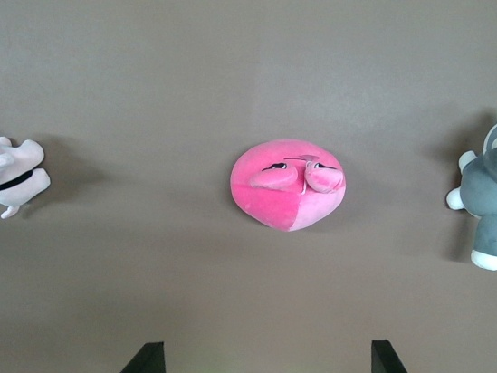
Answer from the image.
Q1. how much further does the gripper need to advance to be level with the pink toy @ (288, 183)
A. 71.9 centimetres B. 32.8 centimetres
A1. B

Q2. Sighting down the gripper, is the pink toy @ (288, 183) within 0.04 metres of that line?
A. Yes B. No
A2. B

